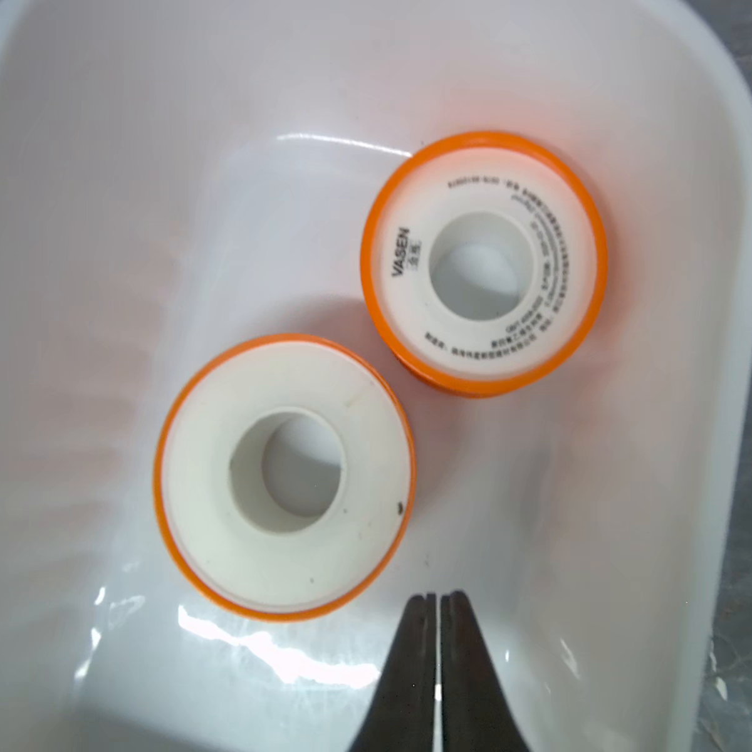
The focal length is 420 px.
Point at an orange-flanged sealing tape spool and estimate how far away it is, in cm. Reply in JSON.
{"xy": [485, 249], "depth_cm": 14.2}
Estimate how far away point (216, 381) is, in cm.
11.6
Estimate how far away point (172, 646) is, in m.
0.13
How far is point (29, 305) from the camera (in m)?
0.10
